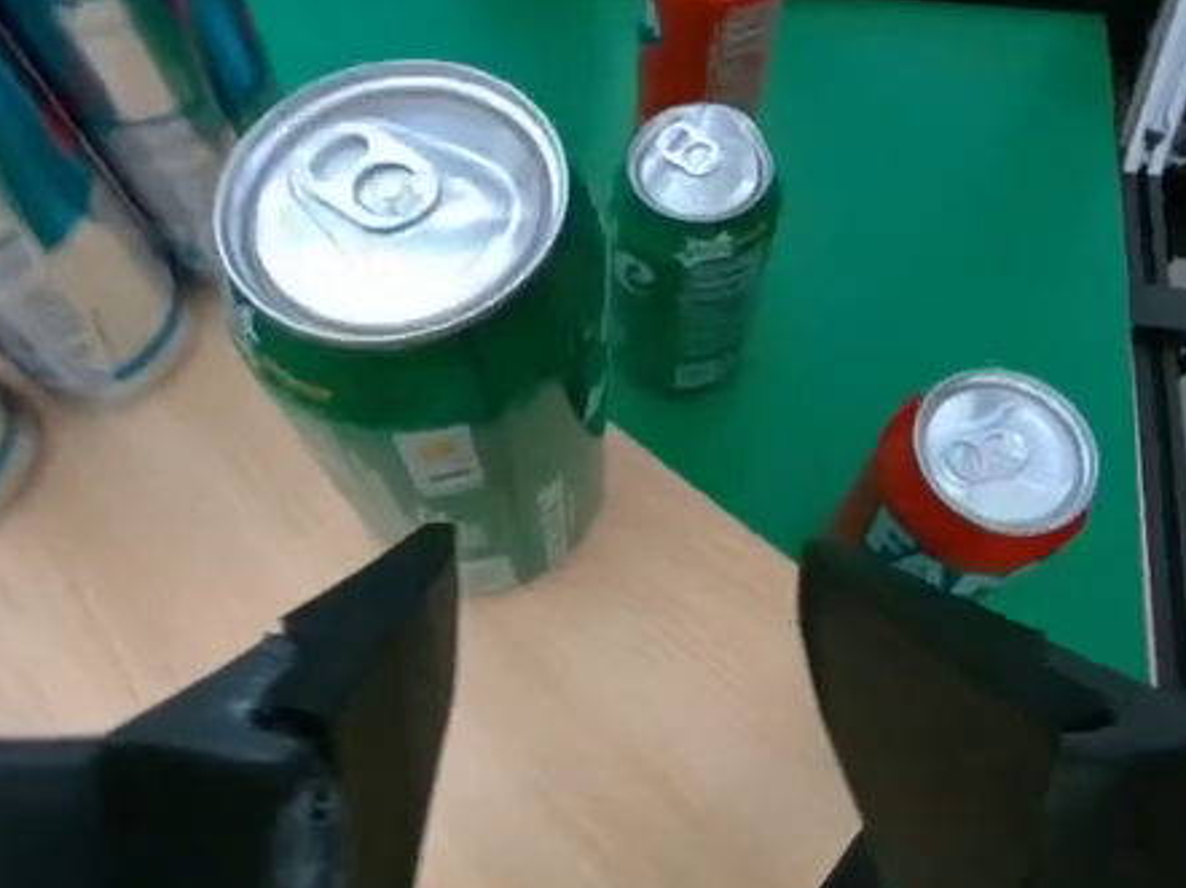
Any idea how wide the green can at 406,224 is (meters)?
Around 0.058 m across.
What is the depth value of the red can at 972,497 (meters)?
It's roughly 0.259 m from the lens.
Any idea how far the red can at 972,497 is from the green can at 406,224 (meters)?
0.205 m
